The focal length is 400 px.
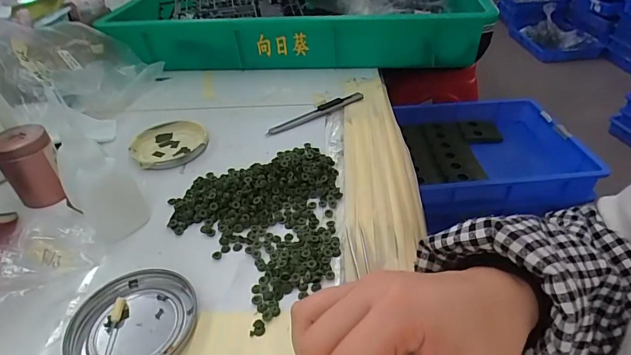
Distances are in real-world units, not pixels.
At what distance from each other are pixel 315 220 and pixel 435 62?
333 millimetres

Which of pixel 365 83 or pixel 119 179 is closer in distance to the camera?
pixel 119 179

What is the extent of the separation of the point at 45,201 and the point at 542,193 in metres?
0.904

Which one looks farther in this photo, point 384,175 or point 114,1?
point 114,1

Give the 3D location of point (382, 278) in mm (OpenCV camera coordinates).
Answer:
(35, 52, 205)

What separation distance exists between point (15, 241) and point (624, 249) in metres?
0.463

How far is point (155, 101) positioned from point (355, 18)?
0.281 meters

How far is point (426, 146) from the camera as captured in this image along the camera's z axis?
3.479ft

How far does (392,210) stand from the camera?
13.06 inches

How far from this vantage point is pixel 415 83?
4.010ft

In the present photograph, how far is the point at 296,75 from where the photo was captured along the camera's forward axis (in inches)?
23.05

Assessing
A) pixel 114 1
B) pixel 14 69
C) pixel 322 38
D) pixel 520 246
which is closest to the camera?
pixel 520 246

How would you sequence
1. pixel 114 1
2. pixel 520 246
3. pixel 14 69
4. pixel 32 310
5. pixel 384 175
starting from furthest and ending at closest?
pixel 114 1
pixel 14 69
pixel 384 175
pixel 32 310
pixel 520 246

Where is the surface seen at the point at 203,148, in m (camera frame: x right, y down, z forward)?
(-0.119, -0.031, 0.424)

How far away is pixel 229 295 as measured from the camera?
0.283 meters

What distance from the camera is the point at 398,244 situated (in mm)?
307

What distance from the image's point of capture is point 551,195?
2.884 ft

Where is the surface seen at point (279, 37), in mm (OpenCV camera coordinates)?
(-50, -194, 548)

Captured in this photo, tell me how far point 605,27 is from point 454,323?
2.825 m

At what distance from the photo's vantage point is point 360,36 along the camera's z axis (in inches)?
20.66

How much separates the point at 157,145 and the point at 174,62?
21.0 centimetres

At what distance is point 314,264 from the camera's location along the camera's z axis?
0.964 ft

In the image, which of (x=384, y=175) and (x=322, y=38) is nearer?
(x=384, y=175)
